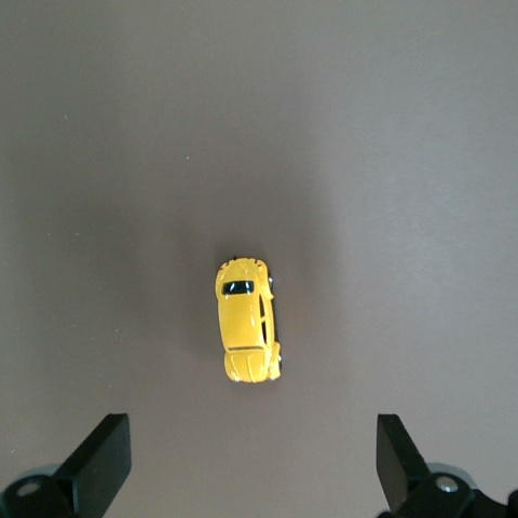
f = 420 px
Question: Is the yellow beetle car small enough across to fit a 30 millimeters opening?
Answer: No

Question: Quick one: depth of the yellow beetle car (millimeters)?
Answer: 332 millimeters

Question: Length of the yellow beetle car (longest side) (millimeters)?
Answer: 103 millimeters

